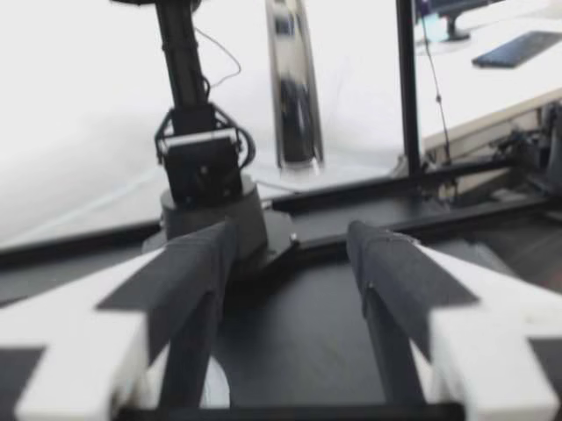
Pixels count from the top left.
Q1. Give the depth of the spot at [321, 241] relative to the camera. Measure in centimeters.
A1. 71.4

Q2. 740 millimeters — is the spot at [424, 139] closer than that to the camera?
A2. No

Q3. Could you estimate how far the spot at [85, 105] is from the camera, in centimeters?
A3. 95.2

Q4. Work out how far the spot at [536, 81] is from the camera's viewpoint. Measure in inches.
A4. 50.8

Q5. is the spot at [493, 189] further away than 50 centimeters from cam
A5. Yes

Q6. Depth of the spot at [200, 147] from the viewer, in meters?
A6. 0.614

